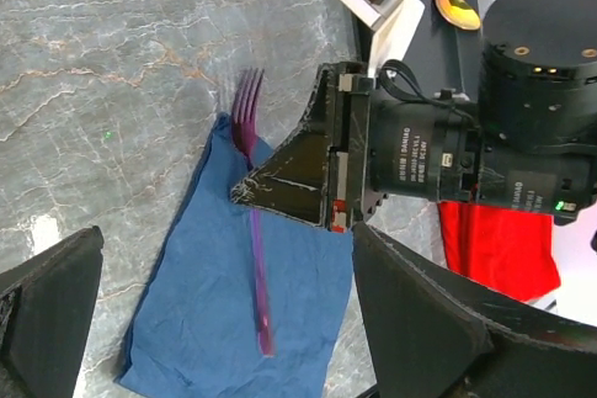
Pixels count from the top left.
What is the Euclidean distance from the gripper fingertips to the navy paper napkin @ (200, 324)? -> ~20.2 cm.
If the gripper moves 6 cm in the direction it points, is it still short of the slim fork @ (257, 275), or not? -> Yes.
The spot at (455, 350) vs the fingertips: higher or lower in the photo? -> Lower.
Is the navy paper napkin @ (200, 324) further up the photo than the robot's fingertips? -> No.
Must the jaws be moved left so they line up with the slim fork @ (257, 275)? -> No.
